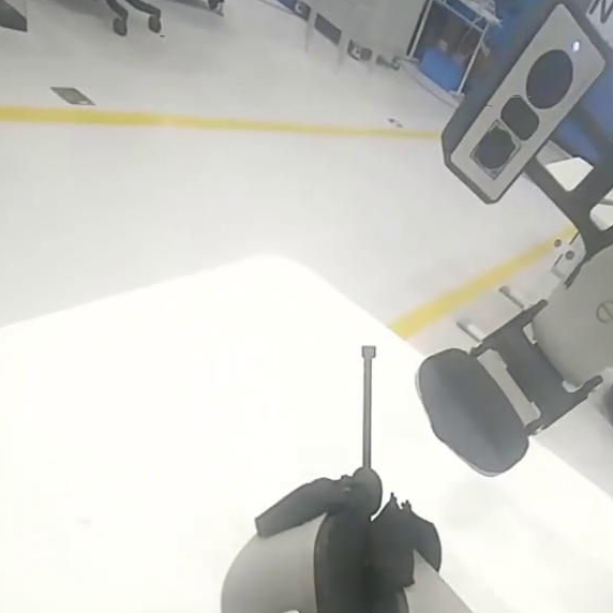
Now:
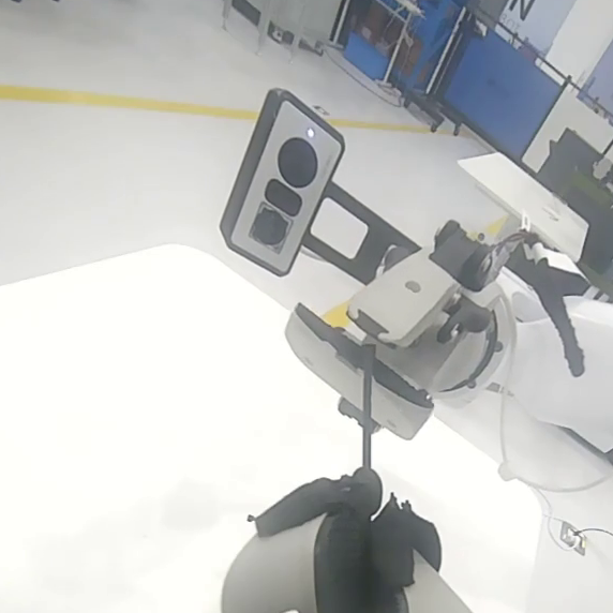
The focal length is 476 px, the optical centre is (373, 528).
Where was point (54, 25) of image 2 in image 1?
[155, 55]
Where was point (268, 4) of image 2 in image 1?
[349, 23]
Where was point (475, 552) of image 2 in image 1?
[561, 567]
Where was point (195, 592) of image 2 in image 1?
hidden
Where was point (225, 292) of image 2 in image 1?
[316, 299]
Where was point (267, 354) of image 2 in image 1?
[355, 360]
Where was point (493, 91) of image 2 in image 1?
hidden
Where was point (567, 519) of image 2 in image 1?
out of view
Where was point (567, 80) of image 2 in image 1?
out of view
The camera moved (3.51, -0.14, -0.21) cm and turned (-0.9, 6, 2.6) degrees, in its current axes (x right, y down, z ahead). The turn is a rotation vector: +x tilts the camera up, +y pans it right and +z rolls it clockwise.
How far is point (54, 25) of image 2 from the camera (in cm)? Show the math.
In image 1: (155, 55)
Lens distortion: small
Corrected for the turn = (155, 55) rotated by (0.9, -6, -2.6) degrees = (63, 23)
Shift in x = 63 - 54 = 9 px, too small to triangulate
Depth by eye ~ 237.1 cm
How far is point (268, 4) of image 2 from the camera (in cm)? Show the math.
In image 1: (349, 23)
Lens distortion: small
Corrected for the turn = (349, 23) rotated by (0.9, -6, -2.6) degrees = (274, 3)
Shift in x = 274 - 268 = 6 px, too small to triangulate
Depth by eye ~ 399.2 cm
